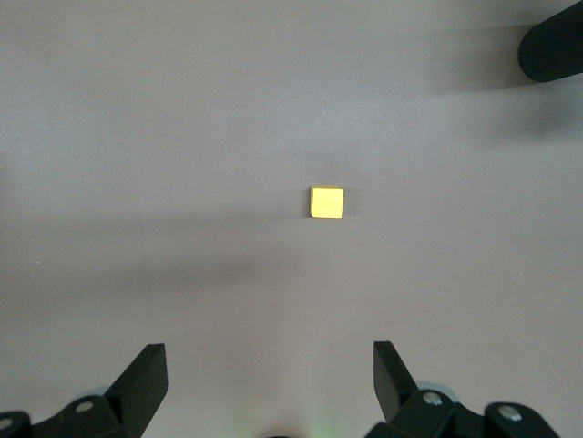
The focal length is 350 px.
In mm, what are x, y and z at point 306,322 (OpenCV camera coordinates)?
(24, 197, 679)

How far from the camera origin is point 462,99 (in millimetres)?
609

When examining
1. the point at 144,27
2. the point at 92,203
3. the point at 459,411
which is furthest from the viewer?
the point at 92,203

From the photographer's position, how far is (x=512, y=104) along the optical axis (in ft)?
2.006

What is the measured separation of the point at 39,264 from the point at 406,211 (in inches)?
27.01

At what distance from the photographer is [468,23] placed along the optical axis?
0.586m

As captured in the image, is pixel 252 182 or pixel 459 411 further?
pixel 252 182

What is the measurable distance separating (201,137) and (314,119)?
199 mm

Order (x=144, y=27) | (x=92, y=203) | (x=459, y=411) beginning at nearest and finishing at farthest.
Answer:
(x=459, y=411) < (x=144, y=27) < (x=92, y=203)

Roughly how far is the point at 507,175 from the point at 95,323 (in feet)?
2.691

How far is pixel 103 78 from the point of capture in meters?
0.592

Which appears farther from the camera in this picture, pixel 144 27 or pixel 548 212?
pixel 548 212

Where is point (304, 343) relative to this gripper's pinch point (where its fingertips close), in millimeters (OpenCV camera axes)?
(32, 180, 523)

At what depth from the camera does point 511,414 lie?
94 millimetres

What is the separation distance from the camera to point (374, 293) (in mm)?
671

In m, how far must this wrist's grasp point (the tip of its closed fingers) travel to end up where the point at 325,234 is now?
0.491

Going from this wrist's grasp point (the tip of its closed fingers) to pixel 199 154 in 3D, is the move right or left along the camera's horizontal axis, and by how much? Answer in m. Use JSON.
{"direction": "left", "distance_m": 0.154}

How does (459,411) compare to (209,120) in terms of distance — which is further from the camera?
(209,120)

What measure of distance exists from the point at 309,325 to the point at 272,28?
534mm

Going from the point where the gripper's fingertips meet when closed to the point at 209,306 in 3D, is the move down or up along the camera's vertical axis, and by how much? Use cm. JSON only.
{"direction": "down", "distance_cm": 10.3}

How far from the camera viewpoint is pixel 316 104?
606 mm

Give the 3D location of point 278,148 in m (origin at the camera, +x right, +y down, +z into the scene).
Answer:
(-0.027, -0.126, 0.619)

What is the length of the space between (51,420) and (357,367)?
0.667 meters

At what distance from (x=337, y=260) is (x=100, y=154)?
46.4cm

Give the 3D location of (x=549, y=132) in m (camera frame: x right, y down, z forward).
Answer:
(0.456, -0.156, 0.621)

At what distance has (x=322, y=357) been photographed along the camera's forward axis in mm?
693

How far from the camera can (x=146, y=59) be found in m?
0.588
